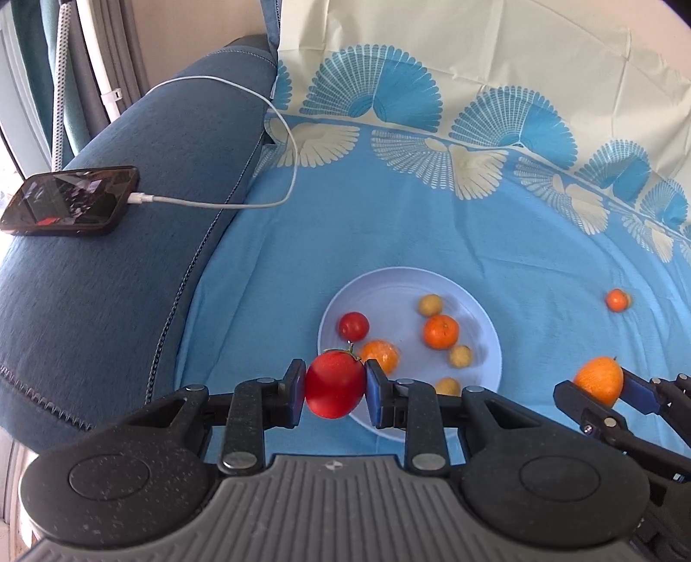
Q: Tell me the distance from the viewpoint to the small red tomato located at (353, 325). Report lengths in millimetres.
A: Approximately 316 millimetres
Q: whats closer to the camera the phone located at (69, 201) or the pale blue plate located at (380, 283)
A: The phone
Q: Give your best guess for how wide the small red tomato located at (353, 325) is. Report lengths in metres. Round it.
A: Approximately 0.03 metres
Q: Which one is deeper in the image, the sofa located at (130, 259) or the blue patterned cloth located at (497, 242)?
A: The blue patterned cloth
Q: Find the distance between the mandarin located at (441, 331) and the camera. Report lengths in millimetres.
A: Approximately 315 millimetres
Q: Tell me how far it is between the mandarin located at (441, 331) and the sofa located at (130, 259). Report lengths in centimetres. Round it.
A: Approximately 30 centimetres
